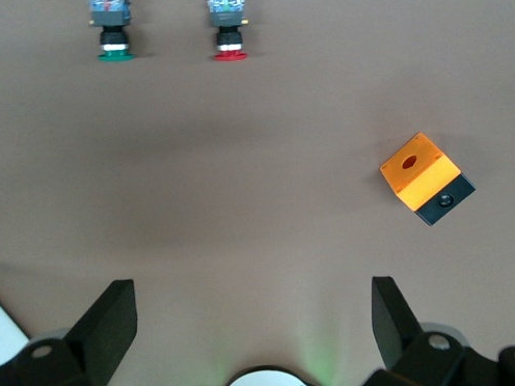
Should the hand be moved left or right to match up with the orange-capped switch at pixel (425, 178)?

Right.

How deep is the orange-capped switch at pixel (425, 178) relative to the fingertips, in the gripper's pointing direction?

293mm.

